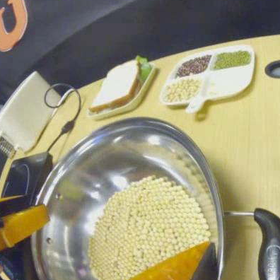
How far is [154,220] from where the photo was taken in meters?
0.254

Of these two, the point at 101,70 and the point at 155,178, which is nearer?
the point at 155,178

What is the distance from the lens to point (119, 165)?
1.010 feet

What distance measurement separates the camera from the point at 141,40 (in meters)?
0.652

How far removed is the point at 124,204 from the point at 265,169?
18.6 centimetres

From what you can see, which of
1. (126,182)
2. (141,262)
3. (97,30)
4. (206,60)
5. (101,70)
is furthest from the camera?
(101,70)

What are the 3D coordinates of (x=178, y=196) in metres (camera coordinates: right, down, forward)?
(0.042, 0.072, 0.252)

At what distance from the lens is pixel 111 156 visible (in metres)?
0.306

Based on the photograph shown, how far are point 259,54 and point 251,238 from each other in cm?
36.2

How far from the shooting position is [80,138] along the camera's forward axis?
0.519m

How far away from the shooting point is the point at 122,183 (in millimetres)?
314

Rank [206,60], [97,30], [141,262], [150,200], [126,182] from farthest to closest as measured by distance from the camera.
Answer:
[97,30], [206,60], [126,182], [150,200], [141,262]

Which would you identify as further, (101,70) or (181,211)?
(101,70)

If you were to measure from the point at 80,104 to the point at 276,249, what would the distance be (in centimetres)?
62.3

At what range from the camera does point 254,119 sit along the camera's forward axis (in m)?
0.267

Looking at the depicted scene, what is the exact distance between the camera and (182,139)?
20.9 cm

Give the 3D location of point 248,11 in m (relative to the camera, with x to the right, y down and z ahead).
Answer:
(0.226, -0.393, 0.473)

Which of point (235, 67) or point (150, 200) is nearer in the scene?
point (150, 200)

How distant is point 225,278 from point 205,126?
0.222 metres

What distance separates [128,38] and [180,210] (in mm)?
605

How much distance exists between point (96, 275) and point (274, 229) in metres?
0.256

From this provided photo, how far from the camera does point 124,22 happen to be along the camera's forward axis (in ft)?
2.003

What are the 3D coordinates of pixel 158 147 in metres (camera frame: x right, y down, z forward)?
(0.021, 0.009, 0.258)
